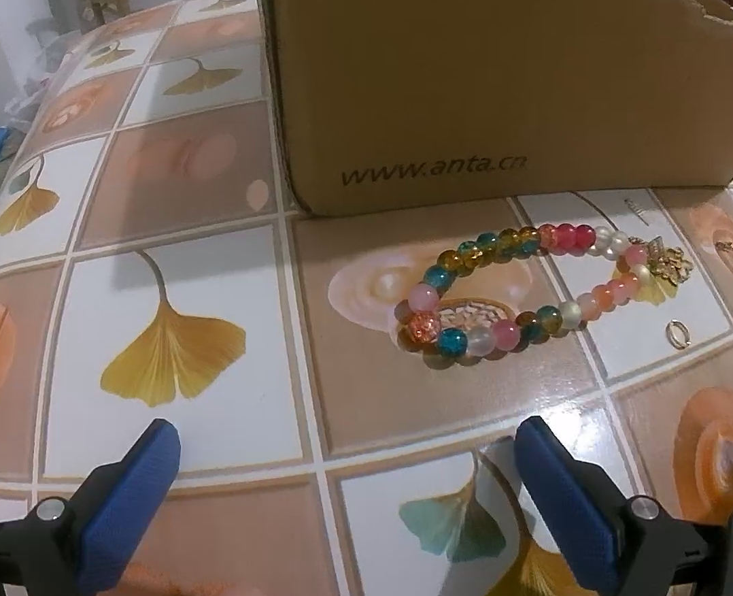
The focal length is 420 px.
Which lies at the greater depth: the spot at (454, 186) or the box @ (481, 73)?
spot at (454, 186)
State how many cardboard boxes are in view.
One cardboard box
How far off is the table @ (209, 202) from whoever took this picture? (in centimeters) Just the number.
17
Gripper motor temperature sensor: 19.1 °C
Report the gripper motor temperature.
19.1 °C
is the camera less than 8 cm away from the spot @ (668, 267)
nope
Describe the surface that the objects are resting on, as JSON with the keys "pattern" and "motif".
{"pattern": "white and brownish-pink squares", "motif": "ginkgo leaves"}
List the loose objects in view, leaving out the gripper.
Cardboard box, beaded bracelet, small gold ring
